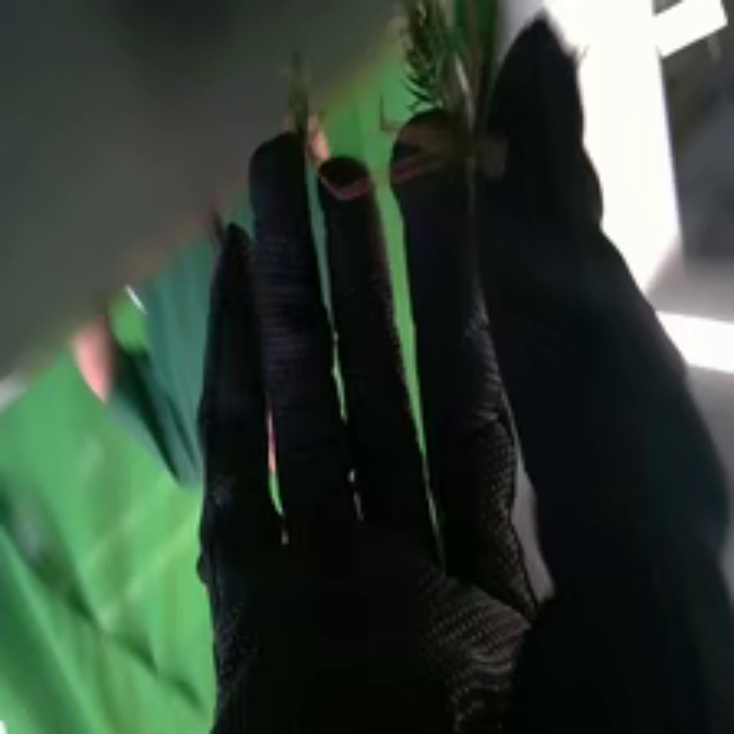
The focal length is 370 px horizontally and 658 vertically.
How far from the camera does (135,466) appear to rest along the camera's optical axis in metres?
1.273

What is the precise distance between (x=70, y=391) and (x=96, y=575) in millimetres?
372

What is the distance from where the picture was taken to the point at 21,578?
3.954 feet

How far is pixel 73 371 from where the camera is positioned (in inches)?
46.93

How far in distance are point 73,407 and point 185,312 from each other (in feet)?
2.542

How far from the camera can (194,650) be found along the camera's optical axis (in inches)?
54.01

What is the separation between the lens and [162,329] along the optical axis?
744mm

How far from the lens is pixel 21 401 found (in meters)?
1.159

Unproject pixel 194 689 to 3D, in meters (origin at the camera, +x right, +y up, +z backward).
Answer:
(-0.664, -0.692, -1.389)

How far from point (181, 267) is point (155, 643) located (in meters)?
0.992

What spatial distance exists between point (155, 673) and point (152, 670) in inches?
0.54

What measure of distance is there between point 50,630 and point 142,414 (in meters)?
0.884

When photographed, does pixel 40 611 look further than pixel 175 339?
Yes

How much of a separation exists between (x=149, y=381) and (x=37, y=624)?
3.003 ft

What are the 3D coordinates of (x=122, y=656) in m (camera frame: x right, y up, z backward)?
(-0.885, -0.588, -1.311)

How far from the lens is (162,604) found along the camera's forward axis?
1.327m

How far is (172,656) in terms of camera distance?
135.0cm

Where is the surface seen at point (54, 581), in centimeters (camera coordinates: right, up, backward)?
(-106.8, -41.2, -123.8)

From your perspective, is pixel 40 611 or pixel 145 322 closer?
pixel 145 322

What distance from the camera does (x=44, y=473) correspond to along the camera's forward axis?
121.0 cm
